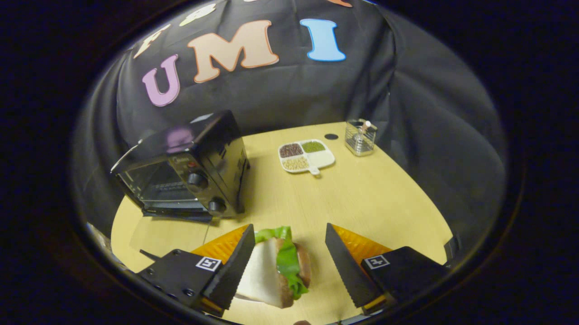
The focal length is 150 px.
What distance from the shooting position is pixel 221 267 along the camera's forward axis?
6.1 centimetres

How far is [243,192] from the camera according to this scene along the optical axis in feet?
1.104

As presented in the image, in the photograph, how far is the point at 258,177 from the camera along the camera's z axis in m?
0.374

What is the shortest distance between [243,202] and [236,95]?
50.1cm

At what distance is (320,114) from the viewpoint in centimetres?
62.5

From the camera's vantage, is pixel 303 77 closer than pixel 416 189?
No

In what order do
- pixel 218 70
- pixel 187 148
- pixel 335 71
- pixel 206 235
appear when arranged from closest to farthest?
1. pixel 187 148
2. pixel 206 235
3. pixel 218 70
4. pixel 335 71

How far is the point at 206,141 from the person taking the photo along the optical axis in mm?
205

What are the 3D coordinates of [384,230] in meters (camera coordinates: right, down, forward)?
(0.190, 0.147, 0.239)

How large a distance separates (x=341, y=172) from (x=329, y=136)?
0.679ft

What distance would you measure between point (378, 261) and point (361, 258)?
1.6 cm

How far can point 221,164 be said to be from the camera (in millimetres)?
253

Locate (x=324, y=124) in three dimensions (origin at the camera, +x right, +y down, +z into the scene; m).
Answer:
(0.138, -0.223, 0.623)

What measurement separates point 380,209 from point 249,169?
35.6 cm

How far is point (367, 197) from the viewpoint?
0.304 meters

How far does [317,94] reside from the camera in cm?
55.4

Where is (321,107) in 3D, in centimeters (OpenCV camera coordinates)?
(12.8, -31.1, 60.1)

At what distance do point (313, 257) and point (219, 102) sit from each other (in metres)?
0.692

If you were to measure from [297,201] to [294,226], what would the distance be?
0.212 feet

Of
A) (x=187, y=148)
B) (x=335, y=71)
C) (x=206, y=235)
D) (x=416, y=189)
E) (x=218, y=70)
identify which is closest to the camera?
(x=187, y=148)

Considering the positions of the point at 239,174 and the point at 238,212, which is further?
the point at 239,174

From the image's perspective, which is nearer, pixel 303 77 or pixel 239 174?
pixel 239 174

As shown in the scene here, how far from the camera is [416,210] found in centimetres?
25.7
